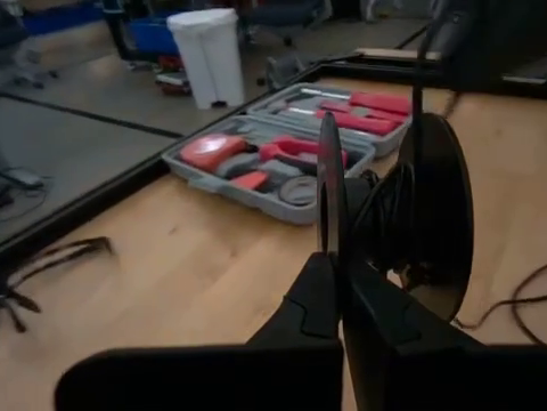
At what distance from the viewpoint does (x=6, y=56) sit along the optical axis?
383.5 centimetres

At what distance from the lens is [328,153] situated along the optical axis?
0.12 meters

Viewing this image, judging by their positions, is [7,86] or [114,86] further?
[7,86]

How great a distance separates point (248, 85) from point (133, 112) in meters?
0.89

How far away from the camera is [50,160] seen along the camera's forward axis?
241.7 cm

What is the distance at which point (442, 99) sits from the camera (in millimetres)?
490

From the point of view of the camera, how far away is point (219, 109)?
2.71m

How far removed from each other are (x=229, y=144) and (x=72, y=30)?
4.65m

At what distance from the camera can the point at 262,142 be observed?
0.42 m

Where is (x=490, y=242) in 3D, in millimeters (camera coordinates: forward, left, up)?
(270, -168, -29)

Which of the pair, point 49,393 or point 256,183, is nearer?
point 49,393

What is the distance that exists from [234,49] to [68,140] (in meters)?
1.28

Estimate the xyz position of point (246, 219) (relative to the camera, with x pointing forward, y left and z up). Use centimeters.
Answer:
(34.2, 2.4, -1.3)

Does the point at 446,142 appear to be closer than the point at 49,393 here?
Yes

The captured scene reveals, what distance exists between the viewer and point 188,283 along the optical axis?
0.950 ft

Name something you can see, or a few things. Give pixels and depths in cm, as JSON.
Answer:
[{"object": "puck", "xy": [433, 217], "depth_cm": 11.3}]

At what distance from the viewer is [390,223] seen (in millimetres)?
116

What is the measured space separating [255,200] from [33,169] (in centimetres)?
246.1
